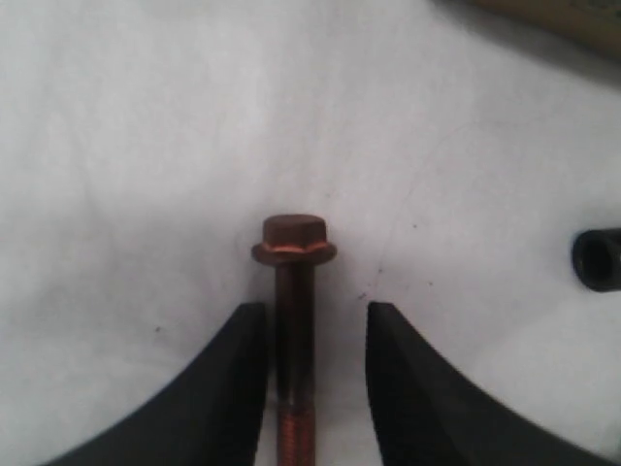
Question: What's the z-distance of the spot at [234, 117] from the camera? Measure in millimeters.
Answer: Maybe 118 millimeters.

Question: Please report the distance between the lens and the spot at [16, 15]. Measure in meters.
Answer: 0.105 meters.

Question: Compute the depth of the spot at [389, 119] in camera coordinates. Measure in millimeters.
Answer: It's 127 millimeters away.

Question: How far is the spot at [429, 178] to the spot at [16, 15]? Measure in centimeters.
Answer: Best guess: 10.6 centimeters.

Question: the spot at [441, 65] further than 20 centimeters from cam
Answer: nope

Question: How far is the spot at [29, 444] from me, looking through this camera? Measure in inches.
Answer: 4.4 inches or so.

